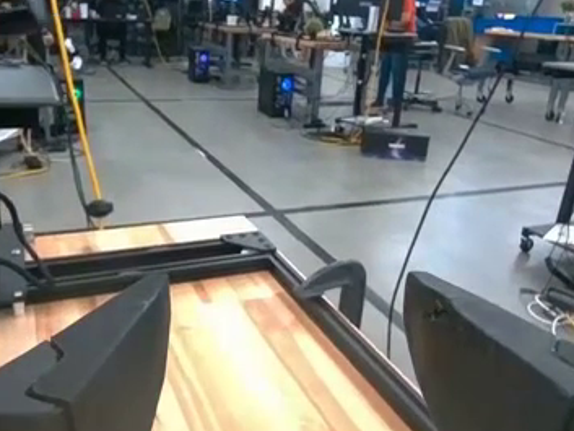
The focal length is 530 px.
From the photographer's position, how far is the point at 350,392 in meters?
0.505

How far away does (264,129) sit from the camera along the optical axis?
497.3cm

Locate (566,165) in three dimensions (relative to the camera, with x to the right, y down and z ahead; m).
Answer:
(2.329, -0.425, 4.591)

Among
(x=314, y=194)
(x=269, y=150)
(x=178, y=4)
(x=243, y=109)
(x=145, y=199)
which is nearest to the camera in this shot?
(x=145, y=199)

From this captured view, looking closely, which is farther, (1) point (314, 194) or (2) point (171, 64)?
(2) point (171, 64)

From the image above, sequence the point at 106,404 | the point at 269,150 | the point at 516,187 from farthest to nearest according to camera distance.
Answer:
the point at 269,150, the point at 516,187, the point at 106,404

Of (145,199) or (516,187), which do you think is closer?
(145,199)

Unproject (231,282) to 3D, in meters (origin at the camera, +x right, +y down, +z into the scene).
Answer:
(-0.072, 0.085, 0.671)

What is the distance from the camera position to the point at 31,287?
57.4cm

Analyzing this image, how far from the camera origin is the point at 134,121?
484.6cm

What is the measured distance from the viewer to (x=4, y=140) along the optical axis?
11.108 feet

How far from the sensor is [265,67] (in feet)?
17.372

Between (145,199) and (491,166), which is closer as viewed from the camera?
(145,199)

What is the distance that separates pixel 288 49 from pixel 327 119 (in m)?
0.913

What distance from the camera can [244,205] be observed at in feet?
10.384

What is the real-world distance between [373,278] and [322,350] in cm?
199.1

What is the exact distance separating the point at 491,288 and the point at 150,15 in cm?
516.7

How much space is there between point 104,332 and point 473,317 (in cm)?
5.7

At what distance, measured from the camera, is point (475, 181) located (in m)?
3.997

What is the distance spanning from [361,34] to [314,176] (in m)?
1.498

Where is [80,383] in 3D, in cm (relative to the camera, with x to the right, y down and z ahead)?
(-2.4, 1.9, 5.9)

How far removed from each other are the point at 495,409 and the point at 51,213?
2.973 m

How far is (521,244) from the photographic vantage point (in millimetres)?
2935
